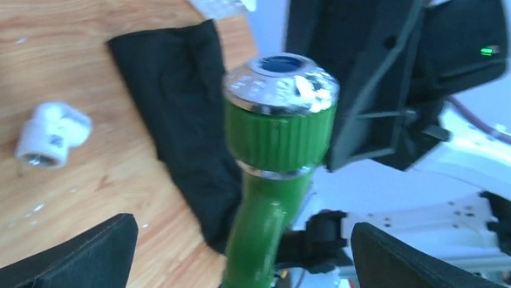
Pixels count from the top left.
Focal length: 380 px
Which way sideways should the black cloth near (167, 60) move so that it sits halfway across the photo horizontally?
Right.
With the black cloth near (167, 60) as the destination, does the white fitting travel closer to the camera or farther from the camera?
Farther.
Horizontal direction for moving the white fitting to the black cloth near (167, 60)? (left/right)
Right.
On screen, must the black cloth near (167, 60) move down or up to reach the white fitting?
Down.
